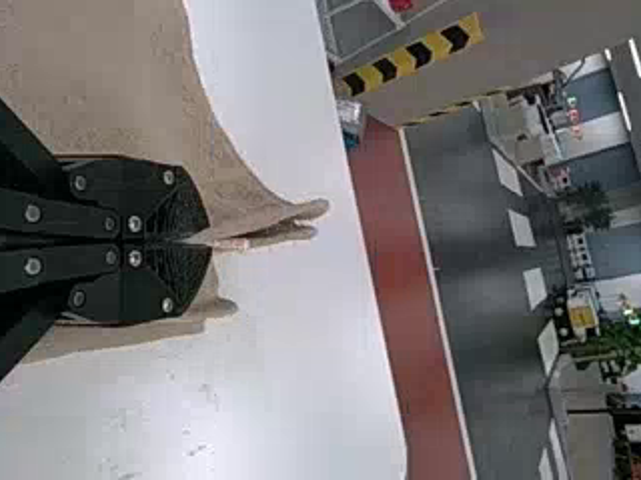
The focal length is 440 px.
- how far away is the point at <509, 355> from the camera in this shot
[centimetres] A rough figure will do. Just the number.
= 448
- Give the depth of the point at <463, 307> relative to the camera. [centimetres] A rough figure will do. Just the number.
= 358
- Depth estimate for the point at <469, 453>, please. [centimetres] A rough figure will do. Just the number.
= 298
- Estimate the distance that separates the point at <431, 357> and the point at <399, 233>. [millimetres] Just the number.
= 847
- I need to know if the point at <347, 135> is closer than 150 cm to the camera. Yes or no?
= No.
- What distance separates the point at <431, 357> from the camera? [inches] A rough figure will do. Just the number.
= 111
